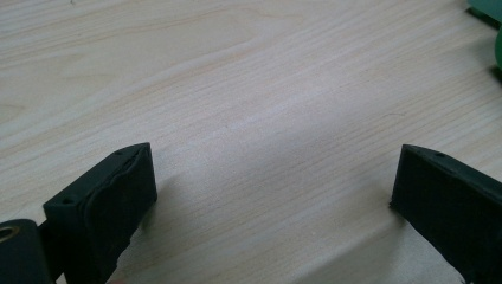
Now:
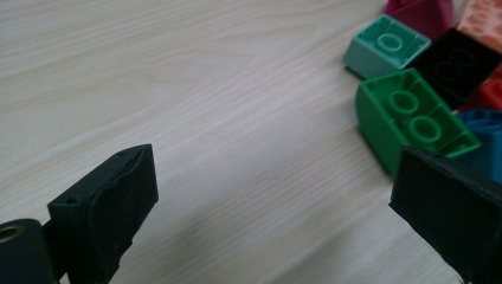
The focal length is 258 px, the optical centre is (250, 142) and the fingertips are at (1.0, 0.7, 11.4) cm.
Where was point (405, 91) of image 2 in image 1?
out of view
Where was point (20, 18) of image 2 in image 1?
out of view
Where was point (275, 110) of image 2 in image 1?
[392, 49]
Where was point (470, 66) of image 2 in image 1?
out of view
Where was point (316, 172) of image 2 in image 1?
[448, 111]
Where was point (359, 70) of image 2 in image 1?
[485, 10]
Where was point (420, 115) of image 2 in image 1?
out of view
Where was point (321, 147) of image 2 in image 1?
[449, 87]
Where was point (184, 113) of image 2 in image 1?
[294, 45]
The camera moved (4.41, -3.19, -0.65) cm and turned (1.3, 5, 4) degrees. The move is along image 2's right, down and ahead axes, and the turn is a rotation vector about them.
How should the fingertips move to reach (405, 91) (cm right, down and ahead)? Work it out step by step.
Match in image 1: out of view, so can't triangulate
Depth ≈ 12.6 cm
Right of the camera = (x - centre x) × depth / focal length = (405 - 250) × 12.6 / 258 = 7.6 cm
Down from the camera = (y - centre y) × depth / focal length = (91 - 142) × 12.6 / 258 = -2.5 cm
From the fingertips = (right, down, depth) - fingertips = (7.6, -2.5, 12.6) - (1.0, 0.7, 11.4) = (6.6, -3.2, 1.2) cm
Is that point where the fingertips would close? no
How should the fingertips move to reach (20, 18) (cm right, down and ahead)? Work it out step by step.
Match in image 1: out of view, so can't triangulate
Depth ≈ 17.4 cm
Right of the camera ≈ -15.7 cm
Down from the camera ≈ -8.4 cm
From the fingertips = (right, down, depth) - fingertips = (-15.7, -8.4, 17.4) - (1.0, 0.7, 11.4) = (-16.7, -9.1, 6.0) cm
Is that point where the fingertips would close? no
